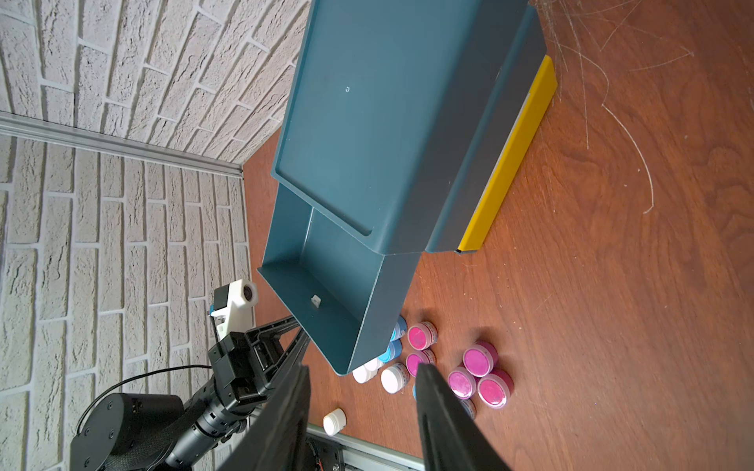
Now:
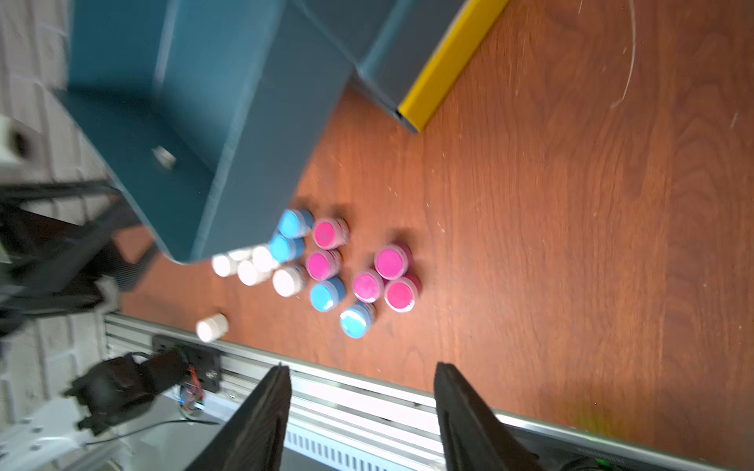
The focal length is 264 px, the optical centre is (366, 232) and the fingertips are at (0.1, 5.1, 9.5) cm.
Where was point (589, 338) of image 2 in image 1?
[711, 439]
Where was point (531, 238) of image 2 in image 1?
[608, 331]
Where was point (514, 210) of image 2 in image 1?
[582, 307]
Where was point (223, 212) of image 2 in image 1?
[361, 342]
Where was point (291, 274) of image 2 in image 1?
[394, 372]
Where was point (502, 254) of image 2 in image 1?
[582, 348]
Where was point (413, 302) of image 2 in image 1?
[506, 398]
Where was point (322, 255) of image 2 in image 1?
[417, 355]
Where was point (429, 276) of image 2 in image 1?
[517, 371]
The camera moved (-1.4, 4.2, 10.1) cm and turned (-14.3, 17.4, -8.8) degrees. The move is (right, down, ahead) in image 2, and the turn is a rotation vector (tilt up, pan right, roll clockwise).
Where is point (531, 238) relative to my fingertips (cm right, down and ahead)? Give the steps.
Same point in image 1: (608, 331)
Lens distortion: small
With the camera's turn undone = (608, 331) rotated by (14.3, -17.4, 8.8) degrees = (472, 272)
Disparity in x = 472 − 531 = -59 px
Pixels from centre = 472 − 366 = 106 px
Depth = (focal length × move right − pixels from centre × move ahead) ÷ disparity = (264 × (-1.4) − 106 × 10.1) ÷ (-59) = (-369.6 − 1070.6) ÷ (-59) = -1440.2 ÷ (-59) = 24.4 cm
Right of the camera = (x − centre x) × depth ÷ focal length = (531 − 366) × 24.4 ÷ 264 = 15.2 cm
Down from the camera = (y − centre y) × depth ÷ focal length = (238 − 232) × 24.4 ÷ 264 = 0.6 cm
From the fingertips = (right, down, depth) − fingertips = (15.2, 0.6, 24.4) − (0.1, 5.1, 9.5) = (15.1, -4.5, 14.9) cm
Between the fingers? no
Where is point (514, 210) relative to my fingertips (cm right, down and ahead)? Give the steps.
Same point in image 1: (582, 307)
Lens distortion: small
With the camera's turn undone = (582, 307) rotated by (14.3, -17.4, 8.8) degrees = (460, 253)
Disparity in x = 460 − 514 = -54 px
Pixels from centre = 460 − 366 = 94 px
Depth = (focal length × move right − pixels from centre × move ahead) ÷ disparity = (264 × (-1.4) − 94 × 10.1) ÷ (-54) = (-369.6 − 949.4) ÷ (-54) = -1319 ÷ (-54) = 24.4 cm
Right of the camera = (x − centre x) × depth ÷ focal length = (514 − 366) × 24.4 ÷ 264 = 13.7 cm
Down from the camera = (y − centre y) × depth ÷ focal length = (210 − 232) × 24.4 ÷ 264 = -2.0 cm
From the fingertips = (right, down, depth) − fingertips = (13.7, -2.0, 24.4) − (0.1, 5.1, 9.5) = (13.6, -7.1, 14.9) cm
Between the fingers? no
